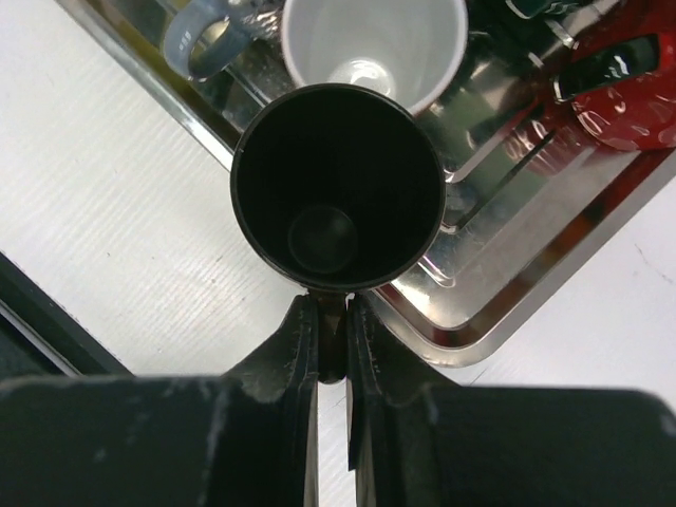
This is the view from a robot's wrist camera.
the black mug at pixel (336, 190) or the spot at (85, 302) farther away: the spot at (85, 302)
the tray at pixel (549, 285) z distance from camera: 242 millimeters
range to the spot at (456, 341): 245 millimeters
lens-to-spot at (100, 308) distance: 247 millimeters
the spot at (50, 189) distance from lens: 240 millimeters
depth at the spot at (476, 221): 245 millimeters
